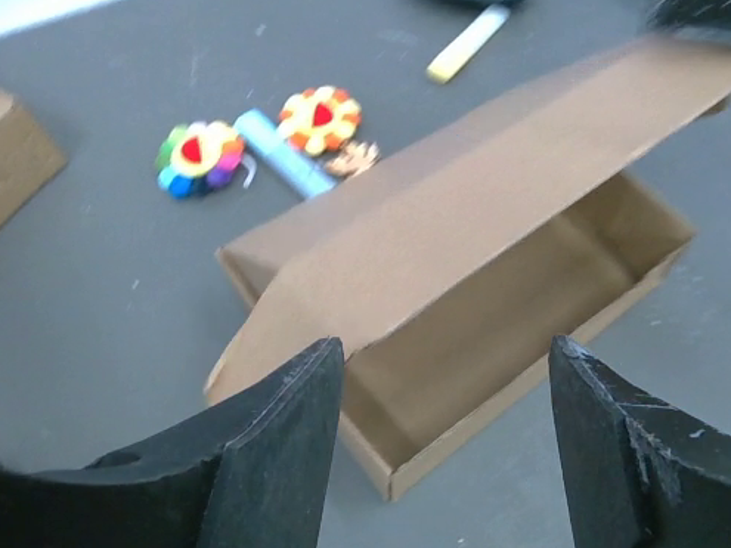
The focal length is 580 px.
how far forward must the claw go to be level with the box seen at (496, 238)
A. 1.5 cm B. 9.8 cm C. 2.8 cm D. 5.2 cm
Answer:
D. 5.2 cm
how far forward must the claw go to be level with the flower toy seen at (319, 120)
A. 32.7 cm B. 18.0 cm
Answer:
A. 32.7 cm
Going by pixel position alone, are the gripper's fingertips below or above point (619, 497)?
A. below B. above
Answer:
B. above
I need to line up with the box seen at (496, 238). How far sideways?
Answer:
right by 1.7 cm
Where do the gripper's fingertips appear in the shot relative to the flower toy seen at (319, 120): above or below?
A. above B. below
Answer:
B. below
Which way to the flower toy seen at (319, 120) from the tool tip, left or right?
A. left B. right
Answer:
A. left
